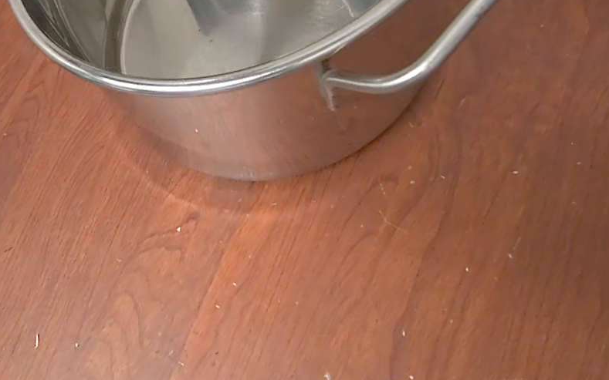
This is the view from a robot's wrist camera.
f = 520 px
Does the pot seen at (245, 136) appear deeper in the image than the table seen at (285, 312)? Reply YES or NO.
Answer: NO
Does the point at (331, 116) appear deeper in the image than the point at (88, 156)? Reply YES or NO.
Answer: NO
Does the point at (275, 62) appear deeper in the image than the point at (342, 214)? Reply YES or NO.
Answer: NO
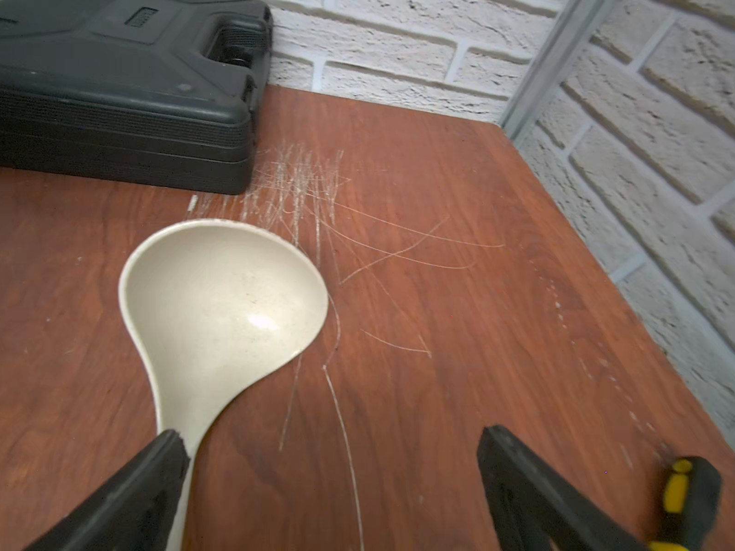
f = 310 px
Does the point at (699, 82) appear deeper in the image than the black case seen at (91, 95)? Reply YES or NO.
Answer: YES
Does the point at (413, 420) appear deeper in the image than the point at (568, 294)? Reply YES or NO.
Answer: NO
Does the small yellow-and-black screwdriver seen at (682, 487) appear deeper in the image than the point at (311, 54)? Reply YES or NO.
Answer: NO
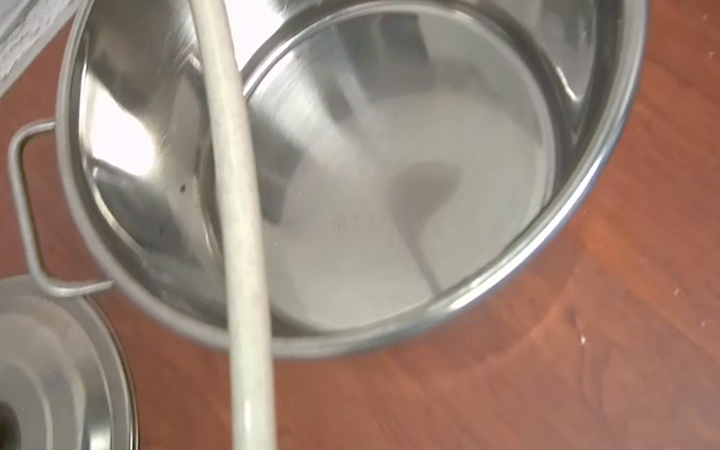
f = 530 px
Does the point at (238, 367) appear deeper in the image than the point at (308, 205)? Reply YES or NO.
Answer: NO
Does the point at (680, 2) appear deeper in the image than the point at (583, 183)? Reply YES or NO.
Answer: YES
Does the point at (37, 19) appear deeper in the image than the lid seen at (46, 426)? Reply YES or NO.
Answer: YES
